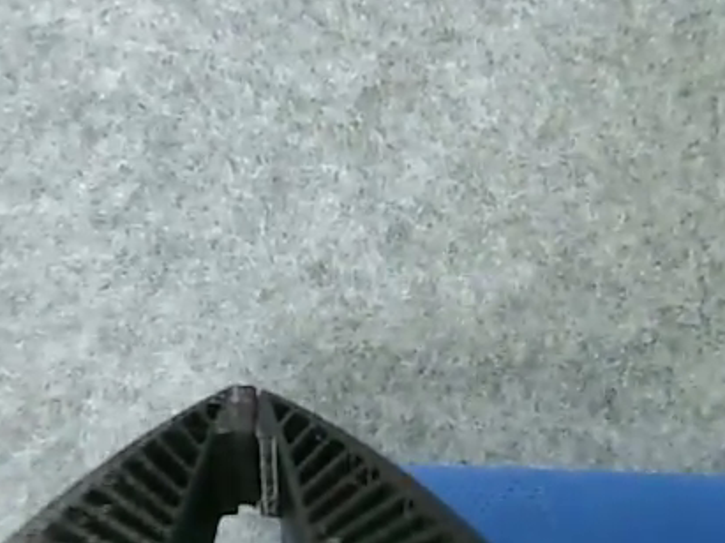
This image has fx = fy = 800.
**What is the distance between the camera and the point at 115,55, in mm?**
~162 mm

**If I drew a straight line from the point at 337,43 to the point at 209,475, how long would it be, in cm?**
~9.6 cm

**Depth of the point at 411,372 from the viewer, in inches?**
~6.2 in

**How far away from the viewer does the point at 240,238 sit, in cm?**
~15.7 cm

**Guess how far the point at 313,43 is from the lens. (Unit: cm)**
~16.6 cm

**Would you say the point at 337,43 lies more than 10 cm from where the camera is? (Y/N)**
Y

